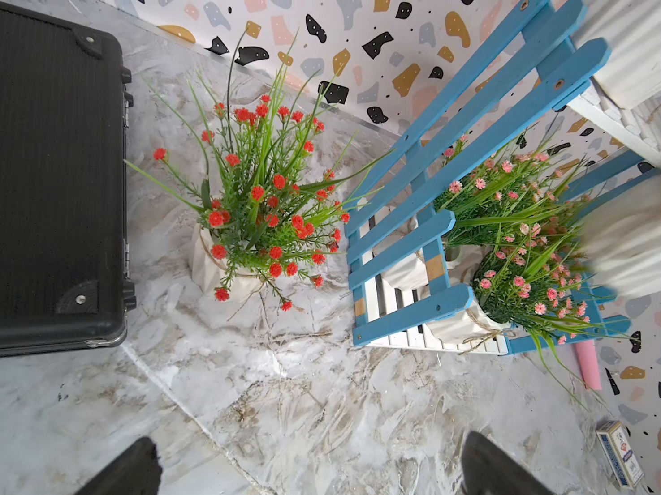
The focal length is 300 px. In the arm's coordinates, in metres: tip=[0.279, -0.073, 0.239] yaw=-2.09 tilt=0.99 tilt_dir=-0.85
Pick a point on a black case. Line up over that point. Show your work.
Black case: pixel (6, 97)
Going straight down, the gripper lands at: (201, 437)
Gap right in the image ~ -0.195 m
Gap up in the image ~ 0.233 m
Image right, in the arm's axes = (cos(yaw), sin(yaw)) = (cos(-2.09), sin(-2.09)) = (-0.496, -0.868)
Image up, in the arm's axes = (-sin(yaw), cos(yaw)) = (0.868, -0.496)
Move = gap right * image right + gap up * image up = -0.195 * (-0.496, -0.868) + 0.233 * (0.868, -0.496) = (0.299, 0.054) m
New position = tip + move = (0.279, -0.073) + (0.299, 0.054) = (0.578, -0.019) m
Length of the move = sqrt(0.299**2 + 0.054**2) = 0.304 m
Already lined up (within 0.02 m)? 0.304 >= 0.02, so no
